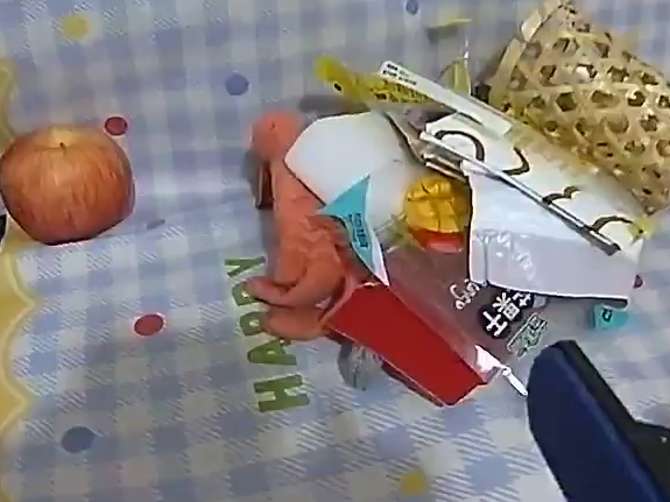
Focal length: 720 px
<question>After mirroring the image horizontally, which of the two has the smaller x coordinate, the red apple at (68, 182) or the orange soft toy at (314, 267)?</question>
<answer>The orange soft toy</answer>
<question>Laying a cloth over one half of the frame, right or left, which half leaves the red apple at (68, 182) uncovered?</question>
<answer>Right</answer>
<question>In standard image coordinates, where y grows downward, which of the orange soft toy at (314, 267) or the red apple at (68, 182) has the smaller y value?</question>
<answer>The red apple</answer>
